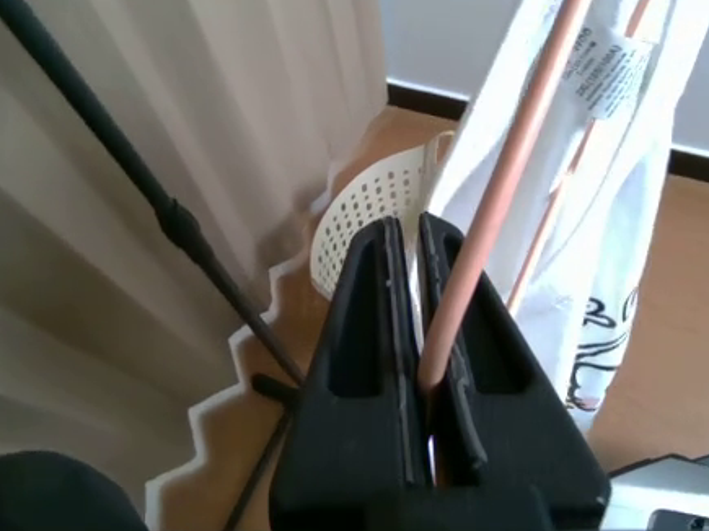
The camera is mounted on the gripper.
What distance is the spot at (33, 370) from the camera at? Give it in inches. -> Estimated at 30.2 in.
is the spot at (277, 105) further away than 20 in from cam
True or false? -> true
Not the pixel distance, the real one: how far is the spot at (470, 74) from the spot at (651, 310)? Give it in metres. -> They're about 0.778 m apart.
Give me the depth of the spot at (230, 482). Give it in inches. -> The camera is 46.3 in from the spot at (230, 482).
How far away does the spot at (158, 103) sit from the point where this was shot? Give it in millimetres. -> 825 mm, roughly.
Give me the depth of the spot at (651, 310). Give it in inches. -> Roughly 48.7 in.
